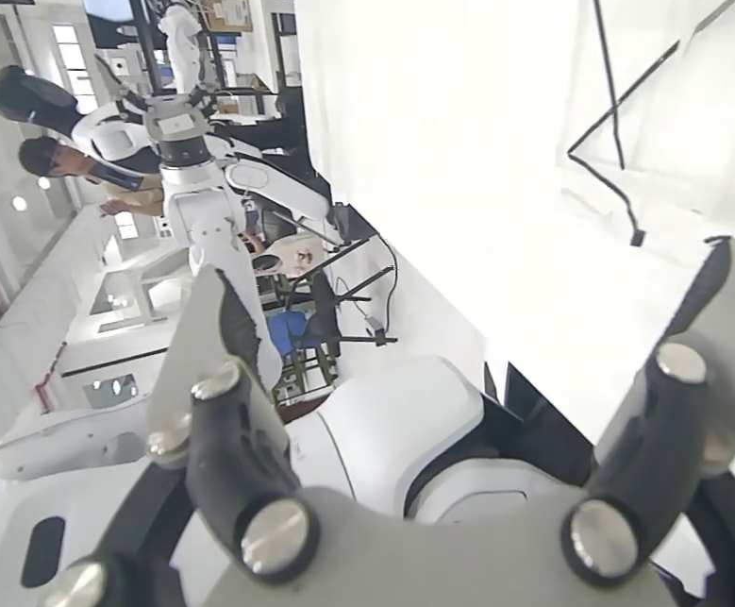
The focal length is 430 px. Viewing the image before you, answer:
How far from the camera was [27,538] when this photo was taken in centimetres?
51.2

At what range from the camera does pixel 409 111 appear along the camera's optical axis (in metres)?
0.387

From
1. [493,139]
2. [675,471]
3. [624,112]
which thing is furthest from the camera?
[493,139]

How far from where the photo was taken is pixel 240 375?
0.095m

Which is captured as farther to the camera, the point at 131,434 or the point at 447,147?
the point at 131,434

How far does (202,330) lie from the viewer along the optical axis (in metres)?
0.109

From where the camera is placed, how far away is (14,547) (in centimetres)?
50.1

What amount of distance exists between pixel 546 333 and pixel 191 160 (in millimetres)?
618

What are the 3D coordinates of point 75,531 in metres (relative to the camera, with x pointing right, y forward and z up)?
(-0.256, 0.522, -0.204)

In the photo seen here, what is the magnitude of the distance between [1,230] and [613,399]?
19.838 ft

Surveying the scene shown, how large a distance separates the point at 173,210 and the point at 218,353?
0.686 meters

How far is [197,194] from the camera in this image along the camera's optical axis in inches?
28.19

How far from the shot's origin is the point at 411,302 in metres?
2.237

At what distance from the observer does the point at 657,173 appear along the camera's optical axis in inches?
5.78

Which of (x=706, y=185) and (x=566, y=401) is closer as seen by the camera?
(x=706, y=185)

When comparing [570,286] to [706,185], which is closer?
[706,185]

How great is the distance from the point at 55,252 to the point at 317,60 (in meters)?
5.353

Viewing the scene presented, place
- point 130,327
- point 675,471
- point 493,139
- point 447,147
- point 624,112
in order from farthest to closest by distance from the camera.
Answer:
point 130,327 → point 447,147 → point 493,139 → point 624,112 → point 675,471

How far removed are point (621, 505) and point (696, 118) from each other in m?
0.145

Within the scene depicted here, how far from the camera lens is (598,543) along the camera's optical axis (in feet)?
0.174

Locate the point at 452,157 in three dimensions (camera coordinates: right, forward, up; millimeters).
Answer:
(70, 328, 121)

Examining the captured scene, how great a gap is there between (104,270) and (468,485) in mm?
5627

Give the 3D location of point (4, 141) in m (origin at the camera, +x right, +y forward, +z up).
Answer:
(-3.481, 5.113, 1.712)
